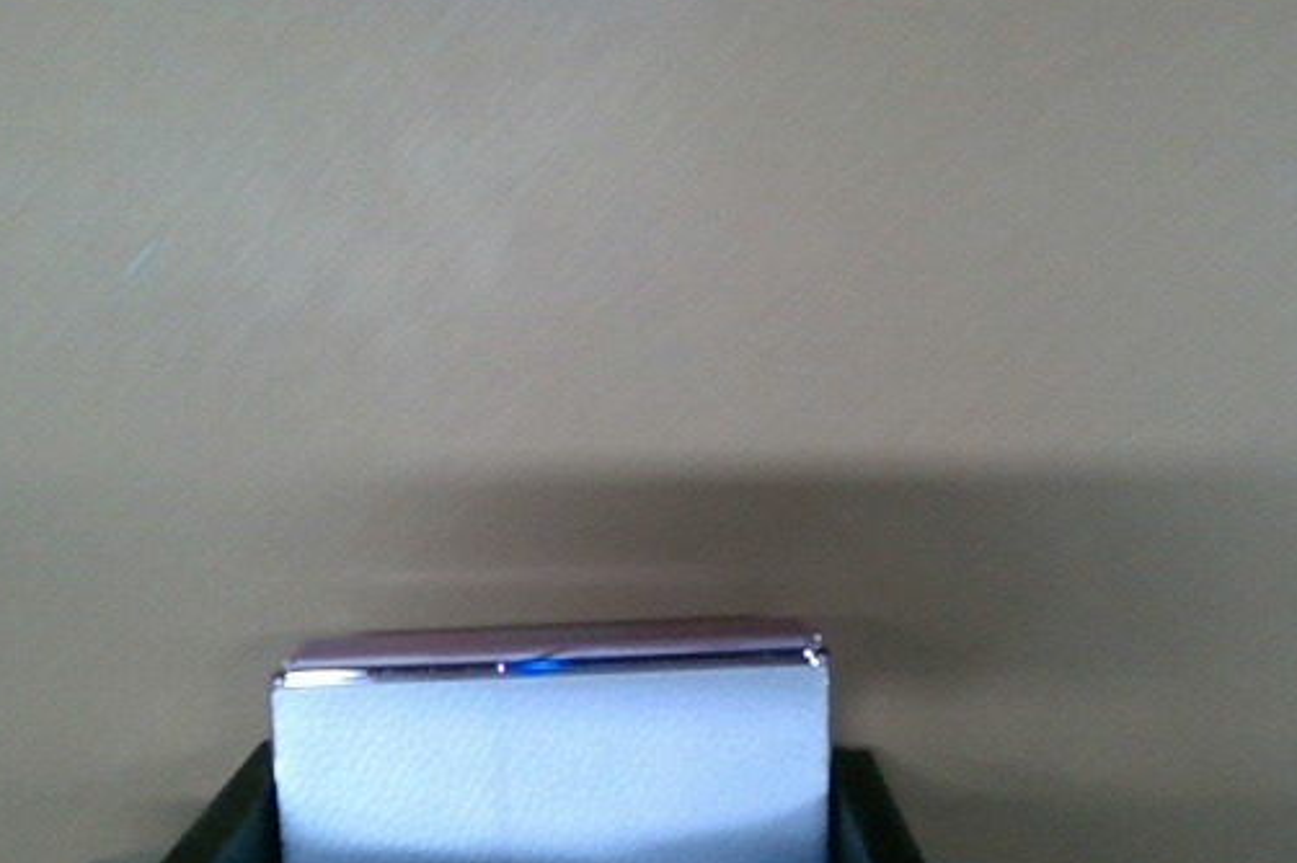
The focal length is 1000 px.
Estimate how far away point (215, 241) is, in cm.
15.0
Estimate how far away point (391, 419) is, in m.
0.15
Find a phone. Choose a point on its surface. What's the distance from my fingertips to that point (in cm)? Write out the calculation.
Where the fingertips would meet: at (576, 784), depth ≈ 16.4 cm
Phone: at (551, 828), depth ≈ 13.0 cm
Forward = object depth − fingertip depth = 13.0 − 16.4 = -3.4 cm
Right of the fingertips ≈ -0.1 cm
Down from the fingertips ≈ -0.6 cm
Distance = √(forward² + right² + down²) = √((-3.4)² + (-0.1)² + (-0.6)²) = 3.5 cm
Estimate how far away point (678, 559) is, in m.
0.15
